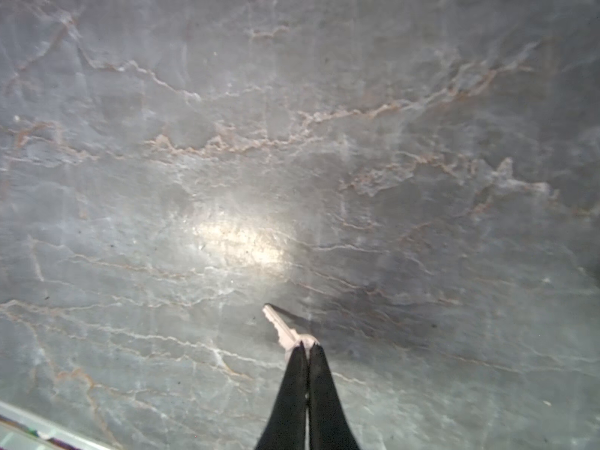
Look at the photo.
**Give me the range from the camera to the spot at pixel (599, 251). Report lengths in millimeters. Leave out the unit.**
83

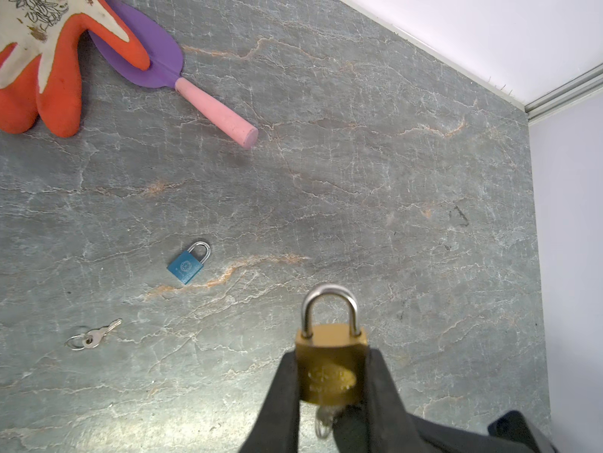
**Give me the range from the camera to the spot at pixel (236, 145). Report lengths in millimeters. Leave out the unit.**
323

